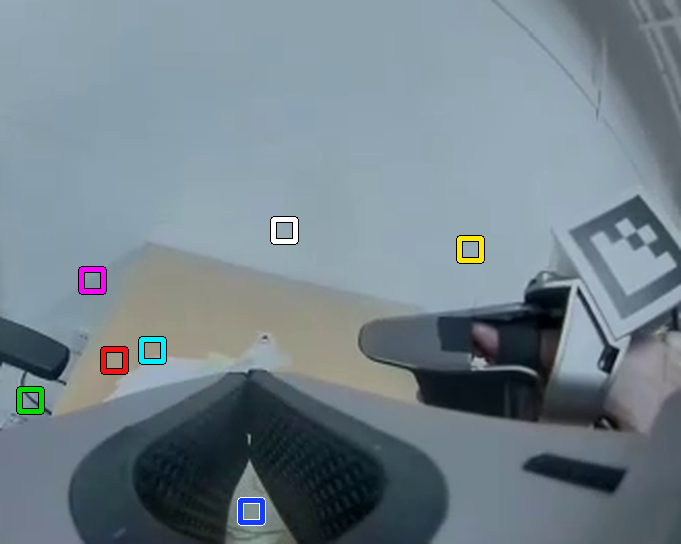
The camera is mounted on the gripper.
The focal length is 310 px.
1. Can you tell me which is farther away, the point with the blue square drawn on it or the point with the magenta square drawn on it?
the point with the magenta square drawn on it
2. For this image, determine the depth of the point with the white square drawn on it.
91.3 centimeters
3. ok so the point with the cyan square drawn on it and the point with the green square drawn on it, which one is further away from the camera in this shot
the point with the green square drawn on it
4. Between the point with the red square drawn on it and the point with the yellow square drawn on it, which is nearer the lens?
the point with the red square drawn on it
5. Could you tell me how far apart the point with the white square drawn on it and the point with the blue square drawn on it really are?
81.3 centimeters
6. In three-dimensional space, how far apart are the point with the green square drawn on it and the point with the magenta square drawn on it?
39.0 centimeters
